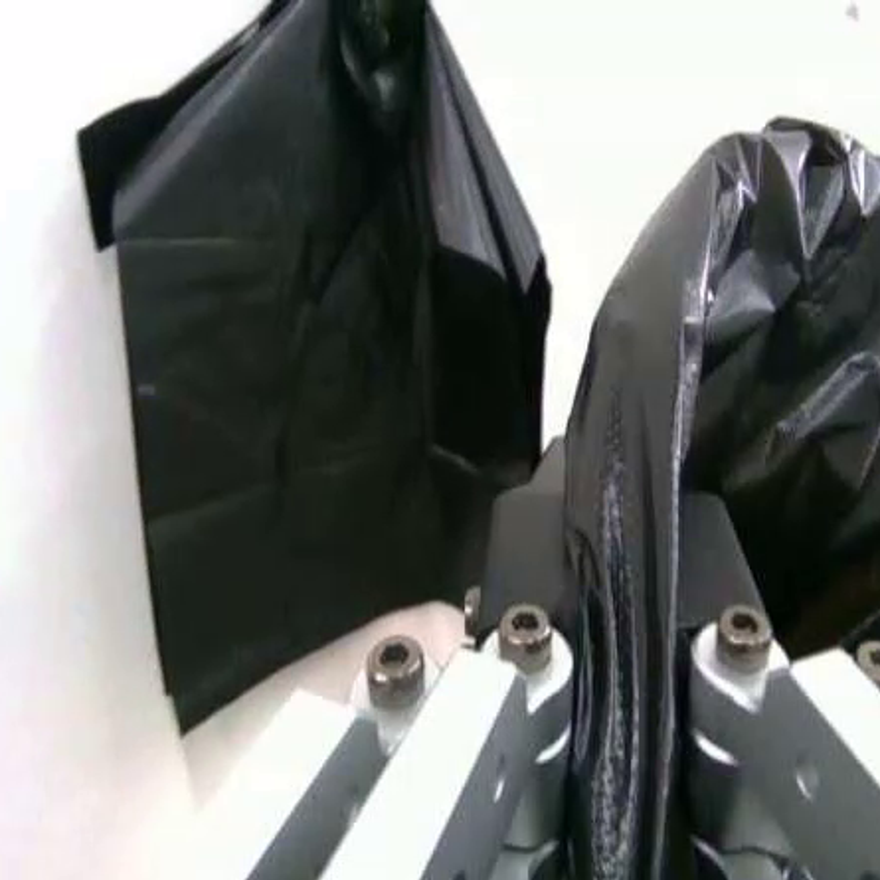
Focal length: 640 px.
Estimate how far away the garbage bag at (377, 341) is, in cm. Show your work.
Physical size ~ 24.9 cm
Edge pixels: (130, 381), (546, 314)
Size in pixels = sqrt((546 - 130)**2 + (381 - 314)**2) = 421 px
Distance from the camera = focal length * physical size / size in pixels = 640 * 24.9 / 421 = 37.9 cm
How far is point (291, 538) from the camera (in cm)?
45.2
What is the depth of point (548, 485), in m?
0.12
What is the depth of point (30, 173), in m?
0.34
